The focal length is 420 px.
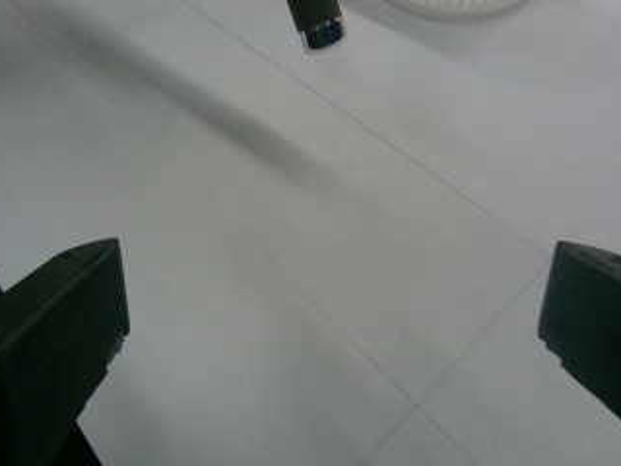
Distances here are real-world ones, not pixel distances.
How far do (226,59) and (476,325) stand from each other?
21.9cm

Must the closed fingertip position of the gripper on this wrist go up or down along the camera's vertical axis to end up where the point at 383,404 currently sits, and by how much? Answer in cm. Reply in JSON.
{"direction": "down", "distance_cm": 6.3}

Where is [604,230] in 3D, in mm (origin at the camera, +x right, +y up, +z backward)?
(137, 1, -202)

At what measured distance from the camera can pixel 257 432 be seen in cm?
17.1

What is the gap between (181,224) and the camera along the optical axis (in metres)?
0.22

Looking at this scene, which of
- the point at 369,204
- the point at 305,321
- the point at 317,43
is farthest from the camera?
the point at 369,204

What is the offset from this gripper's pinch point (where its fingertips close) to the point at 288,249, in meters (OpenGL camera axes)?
(-0.015, -0.002, -0.095)

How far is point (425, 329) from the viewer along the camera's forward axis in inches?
7.32

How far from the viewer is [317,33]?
0.16 m

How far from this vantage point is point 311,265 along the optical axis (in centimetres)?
20.3

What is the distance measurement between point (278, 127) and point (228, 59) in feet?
0.23

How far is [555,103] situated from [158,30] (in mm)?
261

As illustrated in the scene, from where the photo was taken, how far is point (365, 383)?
0.581ft

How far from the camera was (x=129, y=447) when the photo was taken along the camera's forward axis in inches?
6.71

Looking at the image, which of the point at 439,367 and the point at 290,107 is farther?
the point at 290,107

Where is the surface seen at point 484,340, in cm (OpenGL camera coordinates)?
(7.4, -4.6, -18.2)

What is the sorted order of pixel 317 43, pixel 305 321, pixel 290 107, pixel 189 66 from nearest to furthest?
pixel 317 43 < pixel 305 321 < pixel 290 107 < pixel 189 66

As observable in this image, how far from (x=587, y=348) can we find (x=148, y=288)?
181 millimetres

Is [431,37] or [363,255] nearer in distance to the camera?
[363,255]

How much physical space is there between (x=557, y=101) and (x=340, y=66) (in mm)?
126

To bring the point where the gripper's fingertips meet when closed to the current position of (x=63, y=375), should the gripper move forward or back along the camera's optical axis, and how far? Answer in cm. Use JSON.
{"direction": "back", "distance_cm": 4.4}

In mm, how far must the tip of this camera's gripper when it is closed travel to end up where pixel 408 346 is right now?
90

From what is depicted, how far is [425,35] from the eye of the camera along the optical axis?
0.27 m

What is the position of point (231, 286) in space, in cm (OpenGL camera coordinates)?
(-3.8, -2.5, -20.1)

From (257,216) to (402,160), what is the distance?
0.273ft

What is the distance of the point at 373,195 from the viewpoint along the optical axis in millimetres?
219

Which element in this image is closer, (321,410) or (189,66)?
(321,410)
